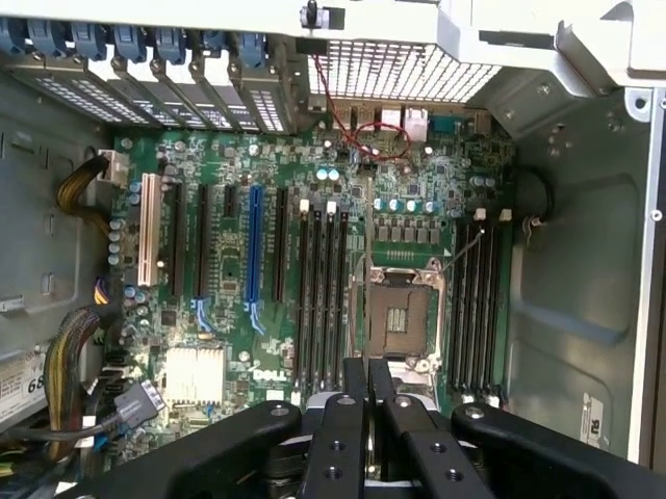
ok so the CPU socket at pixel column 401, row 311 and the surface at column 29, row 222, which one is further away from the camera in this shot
I'd go with the CPU socket at pixel column 401, row 311.
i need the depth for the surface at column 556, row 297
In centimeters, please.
I'd say 27.5 centimeters.
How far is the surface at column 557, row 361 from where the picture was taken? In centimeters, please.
Roughly 26.9 centimeters.
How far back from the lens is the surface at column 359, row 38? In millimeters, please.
That's 178 millimeters.
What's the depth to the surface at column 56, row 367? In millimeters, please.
245 millimeters from the camera.
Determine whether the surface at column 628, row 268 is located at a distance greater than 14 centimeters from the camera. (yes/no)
Yes.
